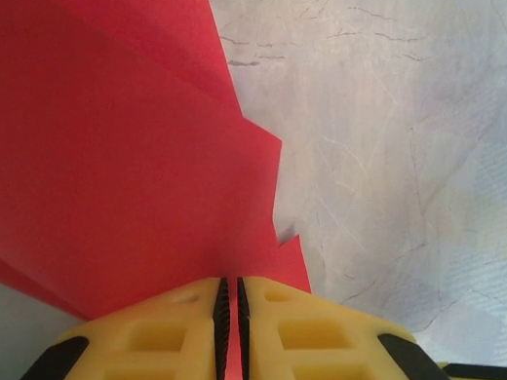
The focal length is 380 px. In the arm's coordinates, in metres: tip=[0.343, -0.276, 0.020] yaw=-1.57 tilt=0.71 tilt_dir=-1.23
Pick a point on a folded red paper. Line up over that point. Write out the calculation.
Folded red paper: at (97, 131)
Spot straight below the gripper: (227, 293)
Offset right in the image ≈ -0.028 m
Offset up in the image ≈ 0.044 m
Image right, in the arm's axes = (cos(yaw), sin(yaw)) = (cos(-1.57), sin(-1.57)) = (0.001, -1.000)
Image up, in the arm's axes = (-sin(yaw), cos(yaw)) = (1.000, 0.001)
Move = offset right * image right + offset up * image up = -0.028 * (0.001, -1.000) + 0.044 * (1.000, 0.001) = (0.044, 0.028) m
New position = tip + move = (0.343, -0.276) + (0.044, 0.028) = (0.387, -0.248) m
Distance to move = sqrt(0.044^2 + 0.028^2) = 0.052 m
Lined up before the move (within 0.02 m)? 0.052 >= 0.02, so no
